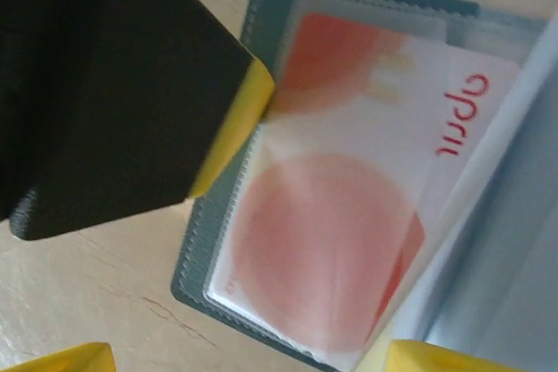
| gripper tip distance to the sleeved card seen at <333, 230> | 50mm |
| fingers to the card holder seen at <213, 220> forward along the gripper's pointing direction | 57mm |
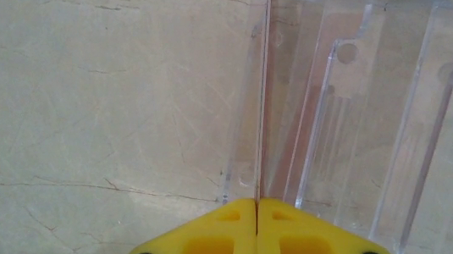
| gripper tip distance to the thin red card seen at <260, 100> | 57mm |
